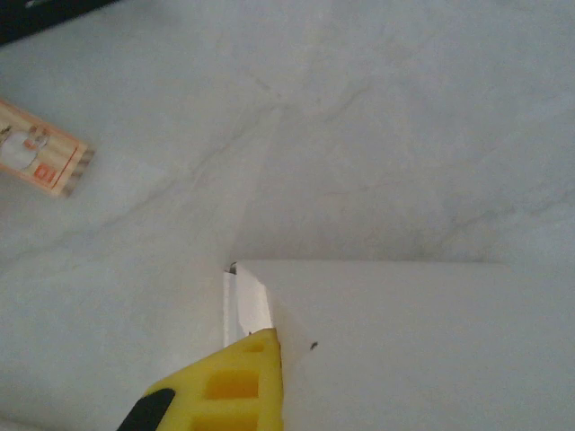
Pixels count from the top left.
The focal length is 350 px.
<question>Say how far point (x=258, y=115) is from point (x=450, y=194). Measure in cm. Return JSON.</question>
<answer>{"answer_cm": 13.9}</answer>
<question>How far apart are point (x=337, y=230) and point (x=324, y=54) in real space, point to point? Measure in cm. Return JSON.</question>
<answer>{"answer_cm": 10.8}</answer>
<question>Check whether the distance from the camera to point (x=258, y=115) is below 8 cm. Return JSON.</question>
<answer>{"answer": false}</answer>
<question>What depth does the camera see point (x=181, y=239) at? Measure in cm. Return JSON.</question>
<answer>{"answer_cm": 19.4}</answer>
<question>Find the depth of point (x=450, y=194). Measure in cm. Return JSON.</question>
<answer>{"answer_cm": 23.7}</answer>
